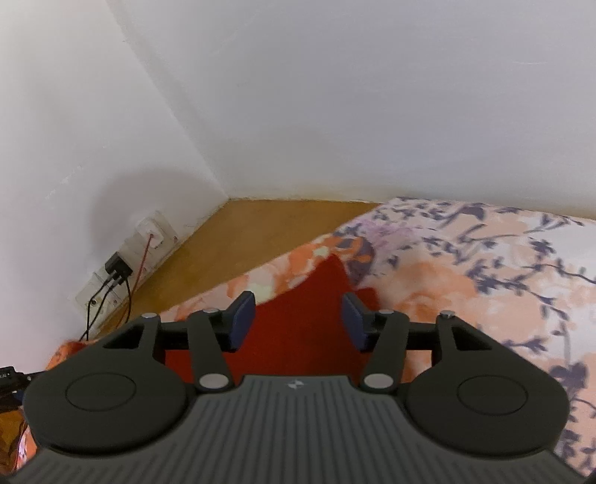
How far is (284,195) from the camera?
0.47 metres

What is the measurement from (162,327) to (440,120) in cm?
25.0

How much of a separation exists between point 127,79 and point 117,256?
355mm

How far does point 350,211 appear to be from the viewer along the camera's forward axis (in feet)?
1.16

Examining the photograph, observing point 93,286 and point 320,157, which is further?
point 93,286

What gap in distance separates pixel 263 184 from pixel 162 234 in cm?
22.0

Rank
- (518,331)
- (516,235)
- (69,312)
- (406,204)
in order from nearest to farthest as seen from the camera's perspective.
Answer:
(518,331) → (516,235) → (406,204) → (69,312)

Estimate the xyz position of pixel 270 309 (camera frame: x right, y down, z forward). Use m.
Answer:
(-0.025, 0.072, 0.254)

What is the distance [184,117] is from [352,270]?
0.44m

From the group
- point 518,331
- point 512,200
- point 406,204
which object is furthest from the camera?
point 406,204

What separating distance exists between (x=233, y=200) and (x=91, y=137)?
0.34 m

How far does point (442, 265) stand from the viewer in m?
0.20

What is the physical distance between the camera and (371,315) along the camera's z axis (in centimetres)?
10.0

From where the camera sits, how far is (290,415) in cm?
4.6

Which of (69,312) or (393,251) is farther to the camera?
(69,312)

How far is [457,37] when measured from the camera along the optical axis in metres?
0.14

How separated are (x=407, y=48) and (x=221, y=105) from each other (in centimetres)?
30.4

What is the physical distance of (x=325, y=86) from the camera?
0.856 ft

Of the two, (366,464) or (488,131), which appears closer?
(366,464)

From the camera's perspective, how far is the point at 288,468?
33 millimetres

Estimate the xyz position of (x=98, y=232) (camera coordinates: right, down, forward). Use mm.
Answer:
(-386, 1, 439)

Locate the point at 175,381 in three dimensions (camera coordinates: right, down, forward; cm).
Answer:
(-2.8, 3.4, 5.3)

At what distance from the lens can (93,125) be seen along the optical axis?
1.314ft
